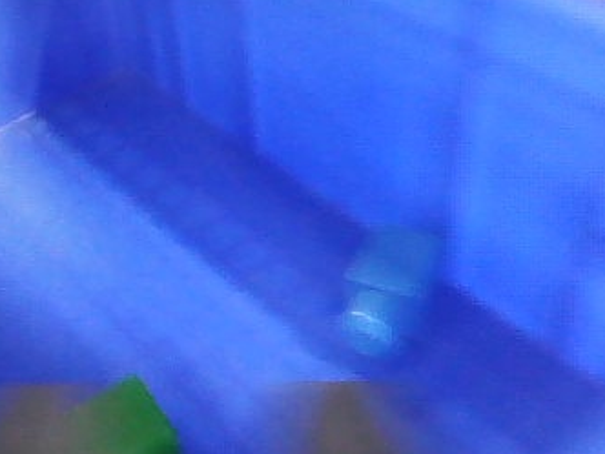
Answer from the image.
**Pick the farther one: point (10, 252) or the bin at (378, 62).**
point (10, 252)

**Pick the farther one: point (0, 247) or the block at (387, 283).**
point (0, 247)

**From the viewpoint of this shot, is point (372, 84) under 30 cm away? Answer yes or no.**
no

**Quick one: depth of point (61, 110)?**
~52.9 cm

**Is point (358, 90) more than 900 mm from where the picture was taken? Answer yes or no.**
no

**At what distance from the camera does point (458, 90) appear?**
~37.3 cm

